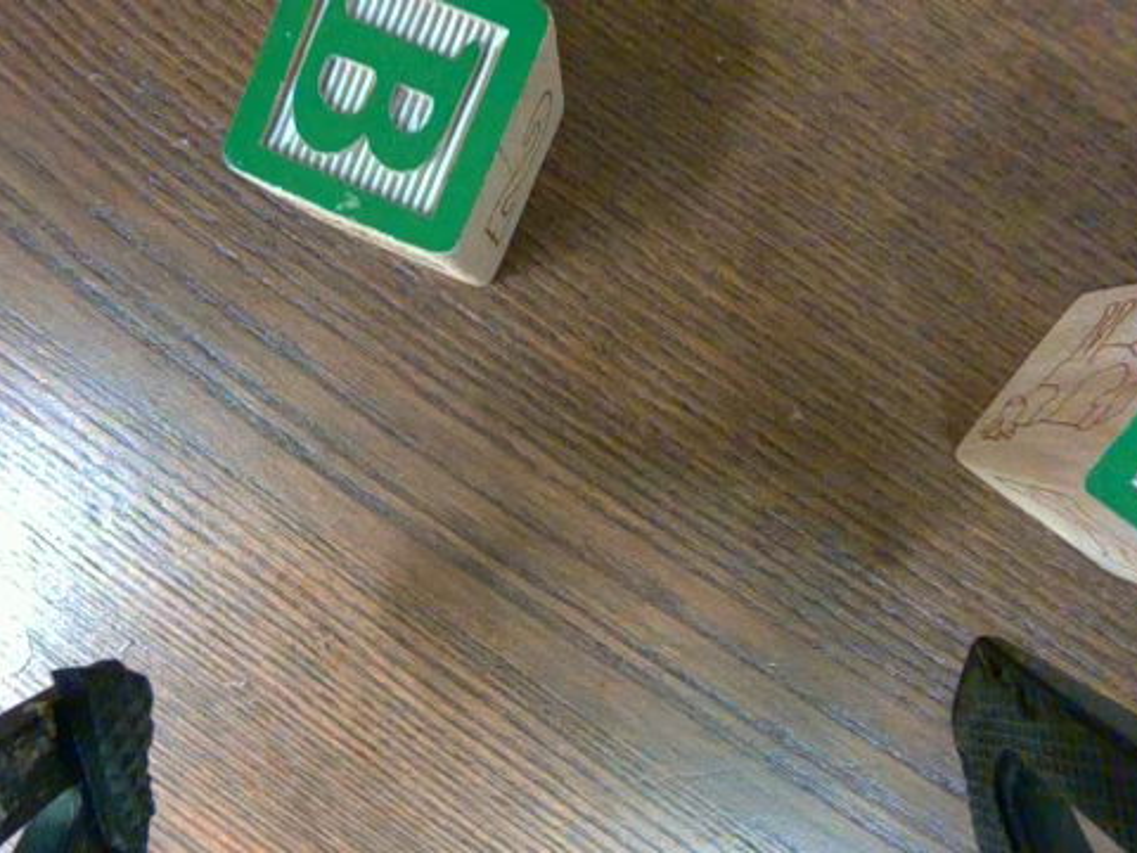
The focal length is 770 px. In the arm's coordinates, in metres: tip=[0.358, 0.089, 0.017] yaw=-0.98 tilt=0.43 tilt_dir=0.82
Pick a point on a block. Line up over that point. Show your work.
Block: pixel (403, 105)
Going straight down, the gripper lands at: (542, 633)
Gap right in the image ≈ -0.014 m
Gap up in the image ≈ 0.072 m
Image right, in the arm's axes = (cos(yaw), sin(yaw)) = (cos(-0.98), sin(-0.98)) = (0.557, -0.830)
Image up, in the arm's axes = (-sin(yaw), cos(yaw)) = (0.830, 0.557)
Move = gap right × image right + gap up × image up = -0.014 × (0.557, -0.830) + 0.072 × (0.830, 0.557) = (0.052, 0.052) m
Target = tip + move = (0.358, 0.089) + (0.052, 0.052) = (0.410, 0.141) m
Distance to move = √(0.052² + 0.052²) = 0.074 m
Lined up already (within 0.02 m)? 0.074 ≥ 0.02, so no
